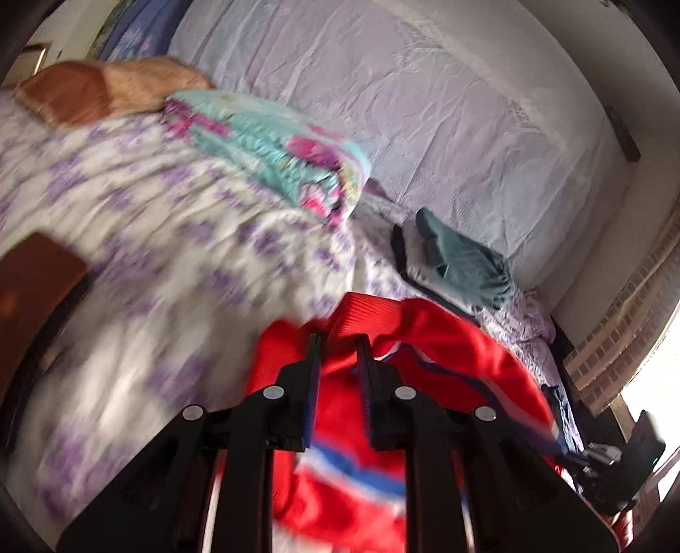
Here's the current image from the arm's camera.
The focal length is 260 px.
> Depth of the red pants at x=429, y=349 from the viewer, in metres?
0.135 metres
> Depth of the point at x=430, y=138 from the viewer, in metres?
0.699 metres
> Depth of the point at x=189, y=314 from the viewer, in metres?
0.163 metres
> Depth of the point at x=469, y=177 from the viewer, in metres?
0.723 metres
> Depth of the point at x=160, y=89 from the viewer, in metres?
0.350 metres
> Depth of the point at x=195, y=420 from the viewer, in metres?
0.059 metres
